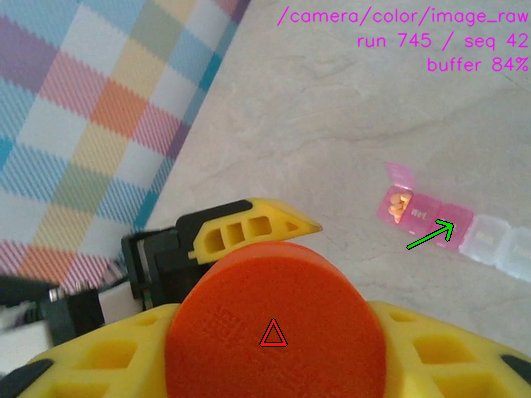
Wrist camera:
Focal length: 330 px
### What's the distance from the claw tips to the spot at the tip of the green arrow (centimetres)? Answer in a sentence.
The spot at the tip of the green arrow is located 27.3 centimeters from the end effector's fingertips.

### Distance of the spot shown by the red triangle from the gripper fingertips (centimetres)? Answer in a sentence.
The spot shown by the red triangle lies roughly 2.6 centimeters from the fingertips.

